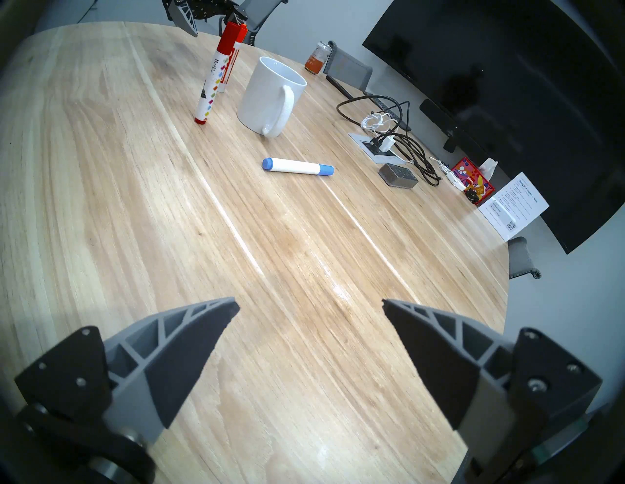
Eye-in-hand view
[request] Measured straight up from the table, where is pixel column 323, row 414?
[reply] 0.0 cm
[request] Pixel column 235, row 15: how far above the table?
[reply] 11.8 cm
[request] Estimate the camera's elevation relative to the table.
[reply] 18.6 cm
